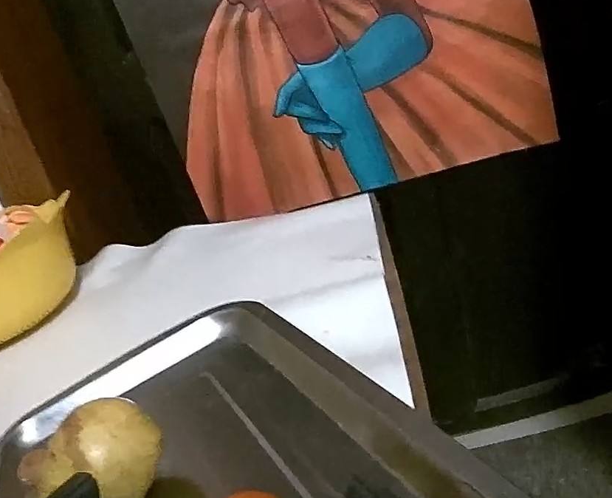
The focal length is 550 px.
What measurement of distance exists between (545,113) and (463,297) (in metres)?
0.35

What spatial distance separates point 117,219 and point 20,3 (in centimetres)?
36.0

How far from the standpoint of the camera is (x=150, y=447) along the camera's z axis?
0.23 m

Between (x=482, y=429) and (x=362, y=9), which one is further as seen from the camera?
(x=482, y=429)

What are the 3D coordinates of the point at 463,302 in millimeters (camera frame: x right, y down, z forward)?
(278, 86, 944)

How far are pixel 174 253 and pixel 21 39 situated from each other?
1.245 ft

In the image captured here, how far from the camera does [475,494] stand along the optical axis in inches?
6.45

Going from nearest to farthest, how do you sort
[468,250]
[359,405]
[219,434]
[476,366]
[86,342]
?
[359,405] < [219,434] < [86,342] < [468,250] < [476,366]

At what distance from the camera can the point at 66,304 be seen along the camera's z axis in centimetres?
55.0

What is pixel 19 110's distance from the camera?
59.4 cm

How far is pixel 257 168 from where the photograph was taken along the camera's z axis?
848 mm

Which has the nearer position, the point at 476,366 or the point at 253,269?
the point at 253,269

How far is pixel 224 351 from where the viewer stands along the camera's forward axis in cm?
34.2

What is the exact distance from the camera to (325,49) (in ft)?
2.57

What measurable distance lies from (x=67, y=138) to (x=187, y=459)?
57.1cm

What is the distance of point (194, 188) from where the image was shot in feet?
2.81

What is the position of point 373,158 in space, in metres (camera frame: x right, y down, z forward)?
(0.105, -0.141, 0.845)
